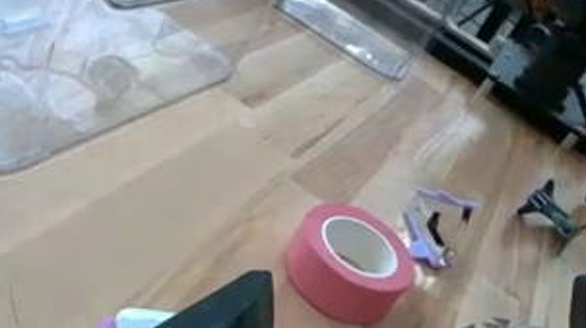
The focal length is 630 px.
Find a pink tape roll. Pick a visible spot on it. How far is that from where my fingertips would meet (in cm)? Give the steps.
Where the fingertips would meet: at (427, 314), depth ≈ 11.0 cm
Pink tape roll: at (350, 262), depth ≈ 32.4 cm
Forward = object depth - fingertip depth = 32.4 - 11.0 = 21.4 cm
Right of the fingertips ≈ -2.0 cm
Down from the fingertips ≈ 1.1 cm
Distance = √(forward² + right² + down²) = √(21.4² + (-2.0)² + 1.1²) = 21.5 cm
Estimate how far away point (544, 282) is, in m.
0.43
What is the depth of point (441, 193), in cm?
45.9
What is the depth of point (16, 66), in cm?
29.5
